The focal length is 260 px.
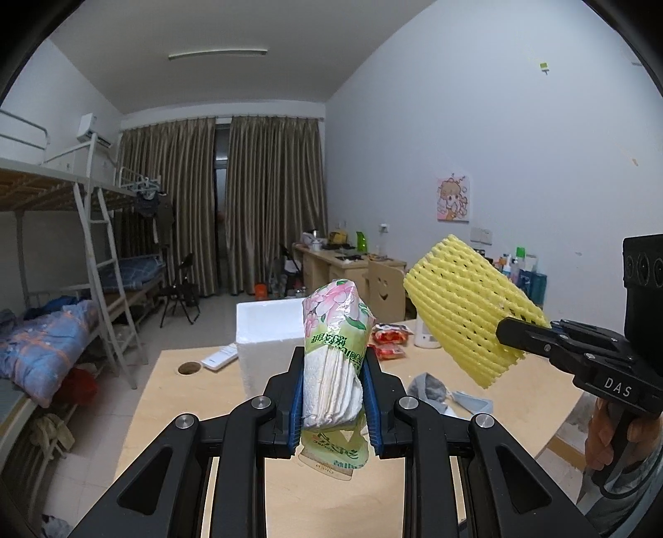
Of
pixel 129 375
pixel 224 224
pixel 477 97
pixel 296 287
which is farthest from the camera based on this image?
pixel 224 224

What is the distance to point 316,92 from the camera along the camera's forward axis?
3.015 metres

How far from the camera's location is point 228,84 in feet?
8.108

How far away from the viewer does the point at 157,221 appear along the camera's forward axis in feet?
8.534

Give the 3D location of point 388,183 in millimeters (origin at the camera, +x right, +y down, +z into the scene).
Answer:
(504, -959, 2187)

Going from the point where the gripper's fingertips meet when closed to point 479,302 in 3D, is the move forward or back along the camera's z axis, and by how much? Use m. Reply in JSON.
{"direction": "forward", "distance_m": 0.034}

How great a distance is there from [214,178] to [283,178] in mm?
1043

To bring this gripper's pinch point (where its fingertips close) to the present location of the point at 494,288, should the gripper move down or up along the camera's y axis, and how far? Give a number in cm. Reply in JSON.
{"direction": "up", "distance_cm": 3.4}

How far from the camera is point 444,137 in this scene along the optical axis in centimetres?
143.2

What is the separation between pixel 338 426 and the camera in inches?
3.43

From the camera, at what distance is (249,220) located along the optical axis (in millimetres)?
3407

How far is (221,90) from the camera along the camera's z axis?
258.8 centimetres

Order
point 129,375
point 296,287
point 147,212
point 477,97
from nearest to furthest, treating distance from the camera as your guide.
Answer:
point 477,97
point 129,375
point 147,212
point 296,287

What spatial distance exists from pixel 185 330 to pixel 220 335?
444mm

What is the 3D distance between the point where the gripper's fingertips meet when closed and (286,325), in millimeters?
265

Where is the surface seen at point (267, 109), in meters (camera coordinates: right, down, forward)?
(-1.022, -2.769, 3.150)

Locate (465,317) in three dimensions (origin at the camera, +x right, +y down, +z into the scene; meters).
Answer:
(0.097, 0.022, 0.169)

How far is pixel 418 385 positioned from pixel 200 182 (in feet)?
12.356

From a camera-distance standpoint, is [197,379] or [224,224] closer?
[197,379]

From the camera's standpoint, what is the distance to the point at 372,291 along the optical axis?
1.445 metres

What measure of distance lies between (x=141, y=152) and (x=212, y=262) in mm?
2133

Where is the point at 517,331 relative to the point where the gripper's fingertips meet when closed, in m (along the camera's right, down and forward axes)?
(0.123, -0.005, 0.006)

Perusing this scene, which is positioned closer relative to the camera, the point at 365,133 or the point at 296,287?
the point at 365,133

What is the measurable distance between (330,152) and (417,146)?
2.020m

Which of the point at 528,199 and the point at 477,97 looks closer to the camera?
the point at 528,199

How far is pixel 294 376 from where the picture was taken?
0.309 feet

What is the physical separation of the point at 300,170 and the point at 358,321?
3904 mm
